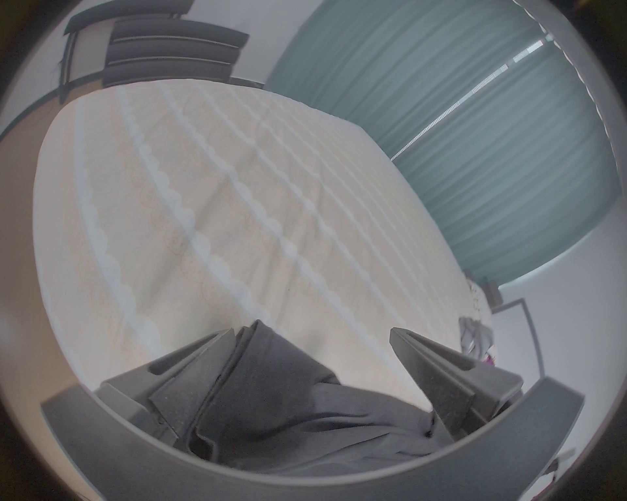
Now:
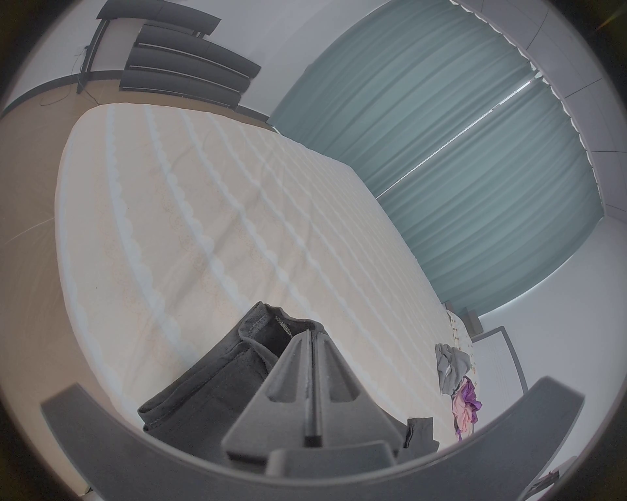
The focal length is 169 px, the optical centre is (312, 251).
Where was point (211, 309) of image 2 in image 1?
[196, 302]
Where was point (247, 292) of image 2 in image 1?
[242, 275]
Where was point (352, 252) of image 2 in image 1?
[371, 216]
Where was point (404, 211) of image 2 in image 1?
[420, 173]
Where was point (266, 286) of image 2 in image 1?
[268, 264]
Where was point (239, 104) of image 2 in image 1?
[231, 76]
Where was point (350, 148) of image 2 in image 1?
[357, 109]
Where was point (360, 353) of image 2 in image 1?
[387, 335]
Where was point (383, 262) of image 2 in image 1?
[404, 228]
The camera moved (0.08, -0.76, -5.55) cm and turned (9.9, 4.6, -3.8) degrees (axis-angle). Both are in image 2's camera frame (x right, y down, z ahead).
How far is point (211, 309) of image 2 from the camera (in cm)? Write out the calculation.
Match in image 1: (196, 302)
Lens distortion: too large to triangulate
Depth ≈ 15.4 cm
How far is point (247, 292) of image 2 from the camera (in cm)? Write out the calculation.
Match in image 1: (242, 275)
Lens distortion: small
Corrected for the turn = (242, 275) rotated by (-9.9, -4.6, 3.8) degrees = (220, 302)
Disparity in x = 220 − 247 = -27 px
Pixels from centre = 220 − 312 = -92 px
Depth = (focal length × move right − pixels from centre × move ahead) ÷ disparity = (169 × 0.08 − (-92) × (-5.55)) ÷ (-27) = (13.52 − 510.6) ÷ (-27) = -497.08 ÷ (-27) = 18.4 cm
